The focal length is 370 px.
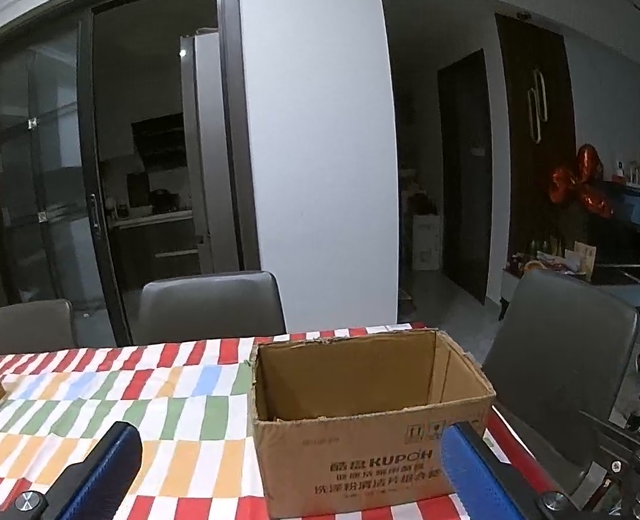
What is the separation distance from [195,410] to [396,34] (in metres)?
3.645

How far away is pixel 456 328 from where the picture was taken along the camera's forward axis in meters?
2.391

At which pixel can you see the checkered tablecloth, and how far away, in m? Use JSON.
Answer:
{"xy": [189, 510], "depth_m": 0.321}

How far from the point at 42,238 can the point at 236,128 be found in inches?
44.48

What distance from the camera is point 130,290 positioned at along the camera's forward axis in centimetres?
336.4

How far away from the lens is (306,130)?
1.389 metres

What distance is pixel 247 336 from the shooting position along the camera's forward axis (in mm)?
850

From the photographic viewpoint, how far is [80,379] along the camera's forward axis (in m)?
0.591

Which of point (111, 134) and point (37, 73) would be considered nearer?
point (37, 73)

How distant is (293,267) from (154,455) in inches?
44.97

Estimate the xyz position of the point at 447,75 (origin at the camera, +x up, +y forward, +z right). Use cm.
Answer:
(180.2, 302.9, 122.1)

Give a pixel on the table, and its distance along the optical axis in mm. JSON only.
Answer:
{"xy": [206, 421], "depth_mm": 486}

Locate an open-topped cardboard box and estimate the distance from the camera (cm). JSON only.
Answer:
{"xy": [354, 451], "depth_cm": 29.2}

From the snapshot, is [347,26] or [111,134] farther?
[111,134]

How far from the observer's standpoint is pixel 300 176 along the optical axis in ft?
4.694

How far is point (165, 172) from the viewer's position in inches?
136.95

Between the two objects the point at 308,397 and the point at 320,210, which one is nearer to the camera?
the point at 308,397

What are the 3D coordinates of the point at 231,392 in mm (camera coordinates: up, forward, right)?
(-218, 565, -147)

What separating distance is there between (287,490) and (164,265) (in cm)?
342.3

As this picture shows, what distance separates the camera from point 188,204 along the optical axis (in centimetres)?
351.3
